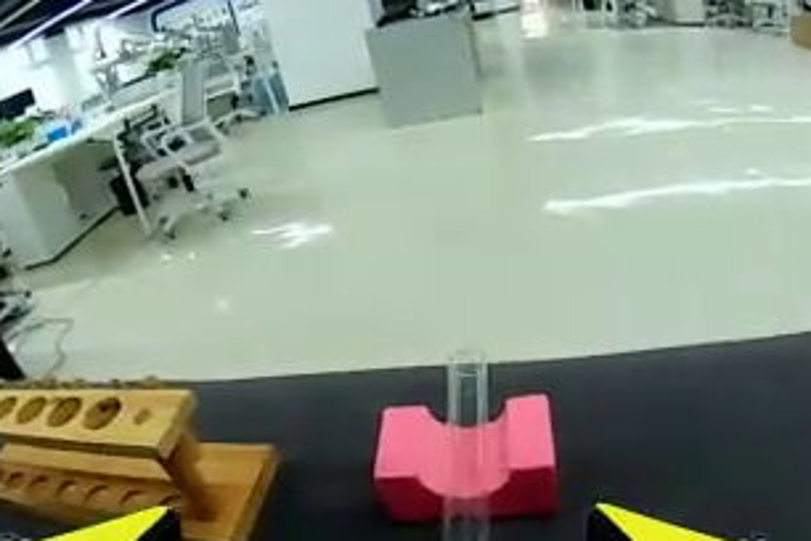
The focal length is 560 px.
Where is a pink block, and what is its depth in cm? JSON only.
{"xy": [414, 444], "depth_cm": 24.9}
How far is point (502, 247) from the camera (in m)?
2.148
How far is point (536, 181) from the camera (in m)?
2.583
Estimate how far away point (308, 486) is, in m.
0.287
